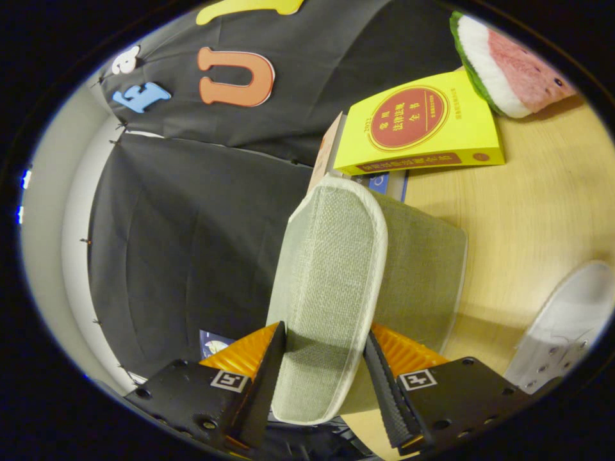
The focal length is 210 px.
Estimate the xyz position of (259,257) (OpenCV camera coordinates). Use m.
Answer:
(-0.235, 0.145, 0.972)

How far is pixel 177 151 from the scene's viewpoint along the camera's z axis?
824mm

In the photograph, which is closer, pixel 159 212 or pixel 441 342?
pixel 441 342

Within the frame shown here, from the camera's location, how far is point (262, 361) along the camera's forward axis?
0.08 meters

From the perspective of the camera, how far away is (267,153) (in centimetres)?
82.7

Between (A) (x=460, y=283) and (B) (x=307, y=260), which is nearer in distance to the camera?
(B) (x=307, y=260)

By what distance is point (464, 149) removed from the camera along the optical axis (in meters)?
0.15

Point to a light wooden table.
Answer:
[541,205]

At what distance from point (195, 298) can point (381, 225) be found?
1.13 meters

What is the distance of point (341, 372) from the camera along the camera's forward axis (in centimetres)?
10.1

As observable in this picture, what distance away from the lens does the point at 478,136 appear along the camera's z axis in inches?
5.06

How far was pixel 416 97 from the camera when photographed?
197mm

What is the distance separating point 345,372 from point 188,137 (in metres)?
1.14

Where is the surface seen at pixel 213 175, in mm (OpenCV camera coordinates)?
(-451, -300, 875)

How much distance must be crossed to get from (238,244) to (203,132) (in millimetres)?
642

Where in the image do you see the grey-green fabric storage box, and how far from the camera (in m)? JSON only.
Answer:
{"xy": [425, 269], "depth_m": 0.149}

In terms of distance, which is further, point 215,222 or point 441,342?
point 215,222

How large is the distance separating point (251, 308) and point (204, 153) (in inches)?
36.50

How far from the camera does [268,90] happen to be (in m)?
0.47
